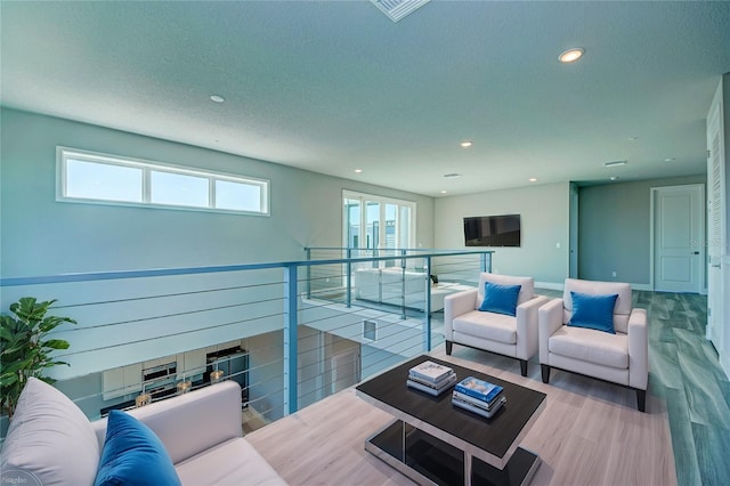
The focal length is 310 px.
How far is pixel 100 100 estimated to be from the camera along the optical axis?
3.03m

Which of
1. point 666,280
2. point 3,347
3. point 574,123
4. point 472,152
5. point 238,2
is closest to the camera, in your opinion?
point 238,2

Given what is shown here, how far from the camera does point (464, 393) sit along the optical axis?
156cm

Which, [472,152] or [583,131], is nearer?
[583,131]

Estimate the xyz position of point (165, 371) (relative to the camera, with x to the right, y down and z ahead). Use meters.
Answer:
(-3.42, 2.21, 5.36)

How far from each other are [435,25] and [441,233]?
24.3 ft

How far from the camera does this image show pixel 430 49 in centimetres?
224

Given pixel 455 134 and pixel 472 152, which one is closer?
pixel 455 134

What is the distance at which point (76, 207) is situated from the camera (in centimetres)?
356

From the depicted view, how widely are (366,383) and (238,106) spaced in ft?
9.39

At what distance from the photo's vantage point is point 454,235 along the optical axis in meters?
8.79

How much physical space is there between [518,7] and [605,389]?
2.81 m

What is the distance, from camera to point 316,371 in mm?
6273

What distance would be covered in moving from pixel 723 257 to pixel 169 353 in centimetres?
613

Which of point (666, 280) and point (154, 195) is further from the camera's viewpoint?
point (666, 280)

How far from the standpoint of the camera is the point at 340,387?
19.7 feet

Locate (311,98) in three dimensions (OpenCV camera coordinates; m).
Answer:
(-0.50, -1.37, 2.97)

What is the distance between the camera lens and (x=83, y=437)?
2.94 feet

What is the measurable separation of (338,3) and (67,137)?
3.62 metres

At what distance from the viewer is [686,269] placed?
640 centimetres

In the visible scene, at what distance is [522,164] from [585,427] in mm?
4469

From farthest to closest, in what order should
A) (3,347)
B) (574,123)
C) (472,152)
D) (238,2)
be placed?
(472,152), (574,123), (3,347), (238,2)

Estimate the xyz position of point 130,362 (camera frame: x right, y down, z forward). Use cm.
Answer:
(-297, 151, 395)
